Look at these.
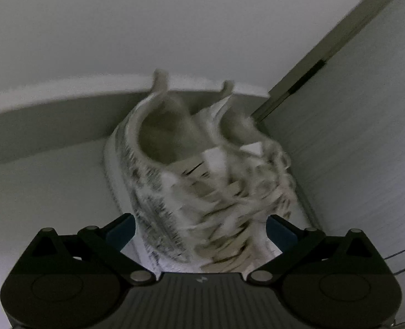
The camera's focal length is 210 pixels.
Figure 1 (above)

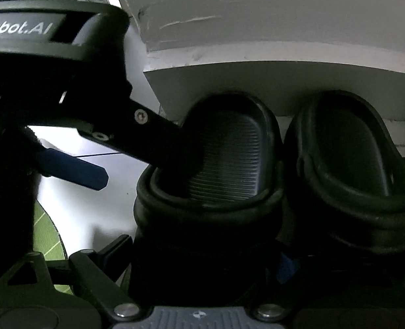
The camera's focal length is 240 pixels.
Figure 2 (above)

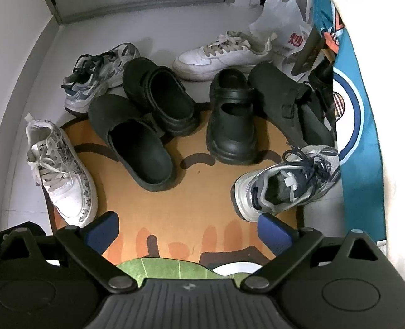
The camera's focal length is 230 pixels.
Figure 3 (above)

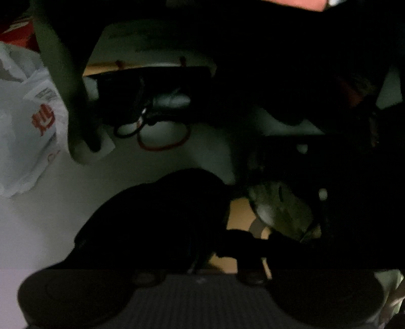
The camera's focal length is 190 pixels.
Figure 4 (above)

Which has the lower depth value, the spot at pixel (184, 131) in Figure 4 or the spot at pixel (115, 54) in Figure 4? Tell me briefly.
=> Closer: the spot at pixel (115, 54) in Figure 4
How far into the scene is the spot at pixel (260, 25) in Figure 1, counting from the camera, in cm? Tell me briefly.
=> Approximately 17.6 cm.
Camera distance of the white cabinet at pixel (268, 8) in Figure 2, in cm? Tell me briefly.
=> Close to 15.0 cm.
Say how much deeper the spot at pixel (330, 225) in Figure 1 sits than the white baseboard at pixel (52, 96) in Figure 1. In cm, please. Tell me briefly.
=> By about 22.1 cm.
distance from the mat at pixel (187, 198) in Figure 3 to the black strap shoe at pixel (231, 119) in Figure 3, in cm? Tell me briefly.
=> My estimate is 18.6 cm.
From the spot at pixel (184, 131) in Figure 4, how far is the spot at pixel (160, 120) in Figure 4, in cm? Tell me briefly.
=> They're about 4.4 cm apart.
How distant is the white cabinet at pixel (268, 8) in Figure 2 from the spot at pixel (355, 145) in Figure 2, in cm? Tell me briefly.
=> It's about 12.5 cm.
